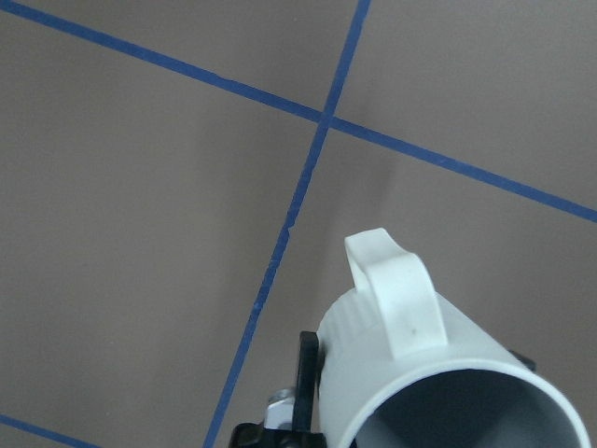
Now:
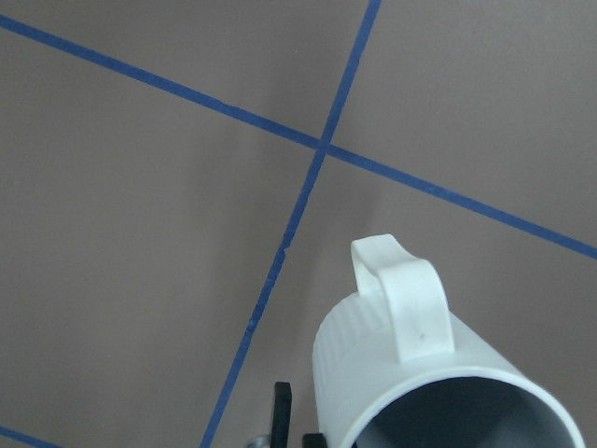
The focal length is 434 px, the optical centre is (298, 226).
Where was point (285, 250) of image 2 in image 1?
[289, 229]
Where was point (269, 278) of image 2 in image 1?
[273, 259]
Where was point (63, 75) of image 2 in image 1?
[54, 53]
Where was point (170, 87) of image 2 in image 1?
[164, 61]
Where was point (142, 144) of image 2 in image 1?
[137, 122]
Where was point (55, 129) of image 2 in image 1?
[48, 110]
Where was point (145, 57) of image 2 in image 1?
[138, 31]
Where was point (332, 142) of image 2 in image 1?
[335, 114]
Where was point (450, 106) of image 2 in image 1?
[459, 72]
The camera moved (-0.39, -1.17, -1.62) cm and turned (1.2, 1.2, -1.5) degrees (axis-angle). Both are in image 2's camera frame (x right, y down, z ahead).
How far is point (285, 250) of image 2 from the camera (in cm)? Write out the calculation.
Same point in image 1: (289, 229)
Lens distortion: small
Without the rotation = (289, 229) rotated by (-1.2, -1.2, 1.5) degrees = (280, 238)
Shift in y = 238 - 250 = -12 px
Pixels from centre = 238 - 226 = 12 px
Depth = (focal length * move down - pixels from centre * move ahead) / shift = (434 * (-1.17) - 12 * (-1.62)) / (-12) = (-507.78 - (-19.44)) / (-12) = -488.34 / (-12) = 40.7 cm
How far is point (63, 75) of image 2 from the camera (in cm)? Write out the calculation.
Same point in image 1: (54, 53)
Lens distortion: small
Without the rotation = (54, 53) rotated by (-1.2, -1.2, 1.5) degrees = (49, 55)
Shift in y = 55 - 75 = -20 px
Pixels from centre = 55 - 226 = -171 px
Depth = (focal length * move down - pixels from centre * move ahead) / shift = (434 * (-1.17) - (-171) * (-1.62)) / (-20) = (-507.78 - 277.02) / (-20) = -784.8 / (-20) = 39.2 cm
